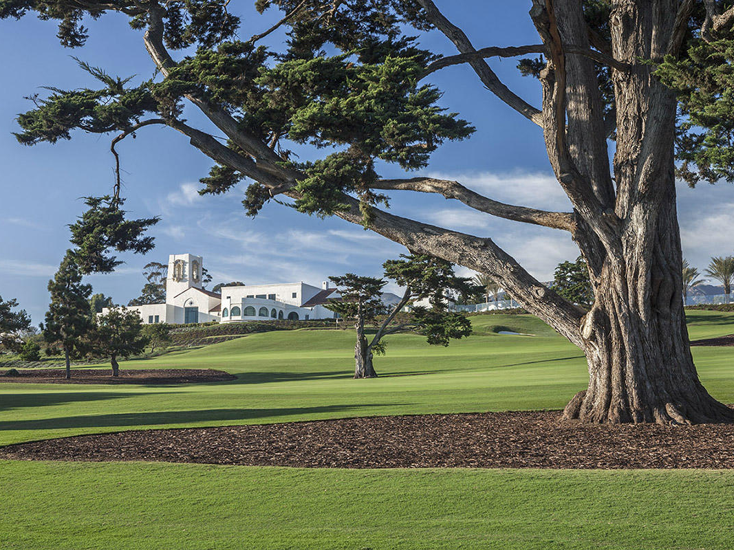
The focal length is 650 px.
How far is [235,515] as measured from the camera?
528cm

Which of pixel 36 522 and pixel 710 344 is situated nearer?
pixel 36 522

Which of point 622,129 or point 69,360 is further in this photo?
point 69,360

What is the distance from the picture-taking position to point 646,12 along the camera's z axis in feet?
36.8

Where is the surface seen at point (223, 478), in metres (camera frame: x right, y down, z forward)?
(-1.49, 2.12, 6.81)

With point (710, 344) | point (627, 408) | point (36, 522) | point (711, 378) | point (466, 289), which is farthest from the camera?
point (710, 344)

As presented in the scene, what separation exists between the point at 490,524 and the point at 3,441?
843cm

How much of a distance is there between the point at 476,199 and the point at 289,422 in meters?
5.29

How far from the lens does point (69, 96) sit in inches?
451

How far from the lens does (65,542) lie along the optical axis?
4.67m

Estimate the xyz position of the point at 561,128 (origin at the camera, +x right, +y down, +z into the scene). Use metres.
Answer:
(3.18, -2.40, 10.54)

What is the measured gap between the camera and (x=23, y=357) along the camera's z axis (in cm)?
3923

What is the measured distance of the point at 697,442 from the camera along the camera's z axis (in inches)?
341

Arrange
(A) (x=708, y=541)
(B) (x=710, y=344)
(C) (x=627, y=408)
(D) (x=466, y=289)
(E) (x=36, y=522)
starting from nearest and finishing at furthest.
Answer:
(A) (x=708, y=541) < (E) (x=36, y=522) < (C) (x=627, y=408) < (D) (x=466, y=289) < (B) (x=710, y=344)

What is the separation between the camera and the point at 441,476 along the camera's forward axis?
21.9 ft

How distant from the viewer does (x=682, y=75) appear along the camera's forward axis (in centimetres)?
954

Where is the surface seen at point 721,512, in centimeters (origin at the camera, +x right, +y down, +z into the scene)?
(279, 187, 504)

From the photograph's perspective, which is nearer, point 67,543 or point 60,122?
point 67,543

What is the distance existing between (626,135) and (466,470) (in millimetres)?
6961

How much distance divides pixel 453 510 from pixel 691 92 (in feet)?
25.9

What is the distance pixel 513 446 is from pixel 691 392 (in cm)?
391

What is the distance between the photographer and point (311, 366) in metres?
42.2

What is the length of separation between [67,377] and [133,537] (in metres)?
33.4
